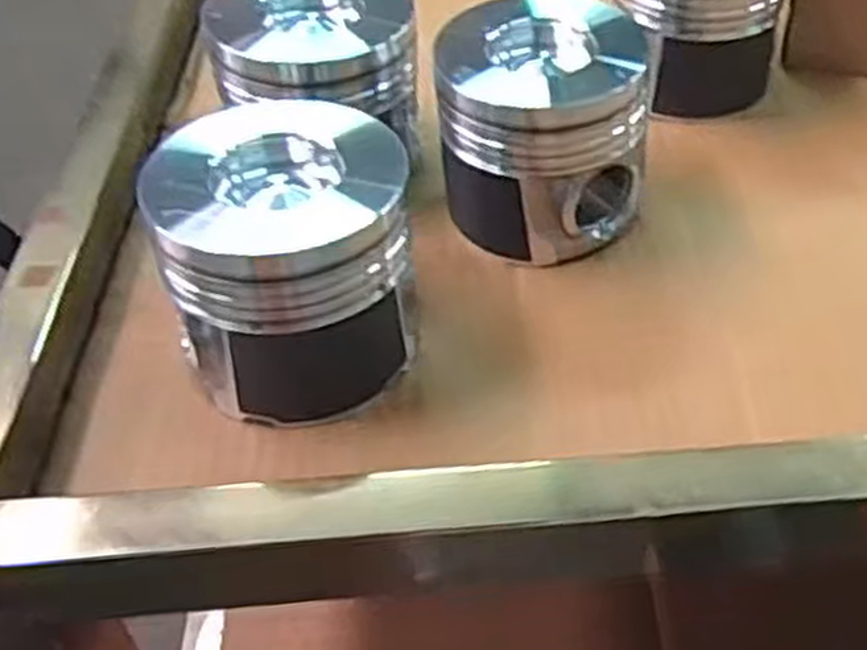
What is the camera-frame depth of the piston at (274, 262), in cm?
38.4
